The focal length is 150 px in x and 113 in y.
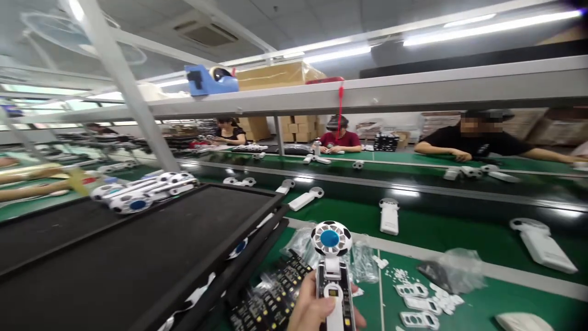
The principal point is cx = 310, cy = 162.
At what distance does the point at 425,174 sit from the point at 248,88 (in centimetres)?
128.6

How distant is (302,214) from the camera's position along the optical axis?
0.530 m

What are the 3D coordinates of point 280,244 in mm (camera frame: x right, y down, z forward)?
(-83, 304, 407)

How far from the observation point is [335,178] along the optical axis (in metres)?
0.816

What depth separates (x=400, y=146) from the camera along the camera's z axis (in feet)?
14.310

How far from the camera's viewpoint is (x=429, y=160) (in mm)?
1173

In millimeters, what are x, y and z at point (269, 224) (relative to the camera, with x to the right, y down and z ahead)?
(-108, 213, 380)

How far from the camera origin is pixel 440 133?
1266 mm

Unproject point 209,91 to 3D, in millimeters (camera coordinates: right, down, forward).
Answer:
(-273, -257, 389)

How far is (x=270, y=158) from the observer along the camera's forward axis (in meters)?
1.478

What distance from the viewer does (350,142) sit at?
1.500 meters

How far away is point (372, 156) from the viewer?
4.134ft

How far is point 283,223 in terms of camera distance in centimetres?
46.1
